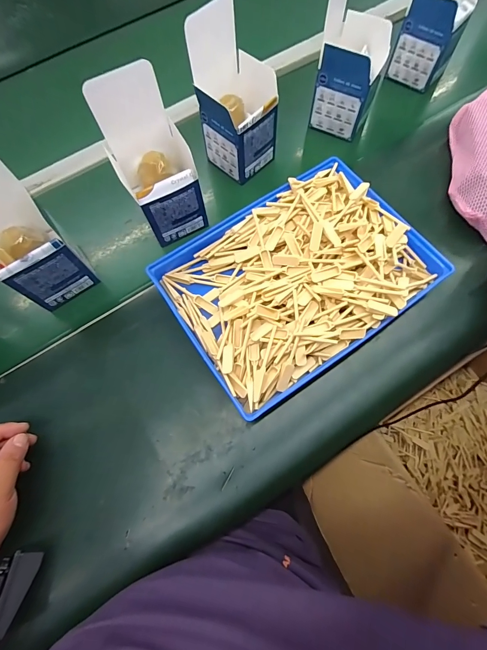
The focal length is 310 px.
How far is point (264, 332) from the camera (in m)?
0.379
